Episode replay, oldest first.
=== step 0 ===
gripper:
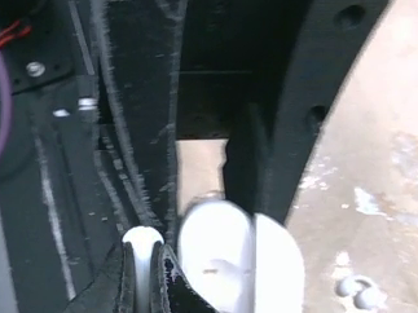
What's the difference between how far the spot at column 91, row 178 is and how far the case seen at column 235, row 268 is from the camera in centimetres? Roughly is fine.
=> 27 cm
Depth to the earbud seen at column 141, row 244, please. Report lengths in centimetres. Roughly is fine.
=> 13 cm
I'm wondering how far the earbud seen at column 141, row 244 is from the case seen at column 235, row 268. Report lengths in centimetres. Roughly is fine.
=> 4 cm
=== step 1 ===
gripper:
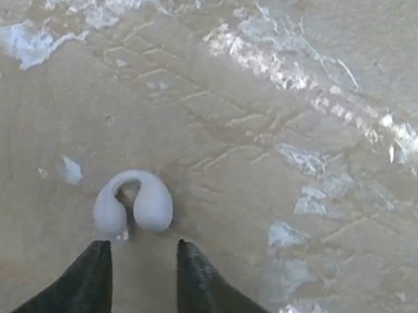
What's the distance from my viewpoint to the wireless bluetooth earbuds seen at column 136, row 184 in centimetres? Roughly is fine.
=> 18 cm
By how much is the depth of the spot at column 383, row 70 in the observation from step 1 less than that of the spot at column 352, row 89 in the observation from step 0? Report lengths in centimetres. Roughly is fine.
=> 26 cm
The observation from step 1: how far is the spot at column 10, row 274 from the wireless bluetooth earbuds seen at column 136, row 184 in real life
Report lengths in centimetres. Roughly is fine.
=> 6 cm
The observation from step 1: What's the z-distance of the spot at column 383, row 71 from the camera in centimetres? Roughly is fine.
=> 18 cm
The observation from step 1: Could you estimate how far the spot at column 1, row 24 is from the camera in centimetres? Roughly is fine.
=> 18 cm
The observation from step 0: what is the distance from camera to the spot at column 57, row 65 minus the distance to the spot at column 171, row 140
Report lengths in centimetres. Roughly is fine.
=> 31 cm
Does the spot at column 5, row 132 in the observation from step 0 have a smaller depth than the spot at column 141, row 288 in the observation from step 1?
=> no
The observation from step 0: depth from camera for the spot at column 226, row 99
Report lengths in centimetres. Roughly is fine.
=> 18 cm
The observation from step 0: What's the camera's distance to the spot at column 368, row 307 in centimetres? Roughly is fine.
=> 38 cm
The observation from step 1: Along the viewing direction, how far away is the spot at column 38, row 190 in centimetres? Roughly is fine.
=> 18 cm
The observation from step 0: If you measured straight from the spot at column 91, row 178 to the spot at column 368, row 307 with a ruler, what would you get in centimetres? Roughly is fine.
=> 24 cm
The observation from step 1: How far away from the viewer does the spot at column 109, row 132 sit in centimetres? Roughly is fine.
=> 18 cm
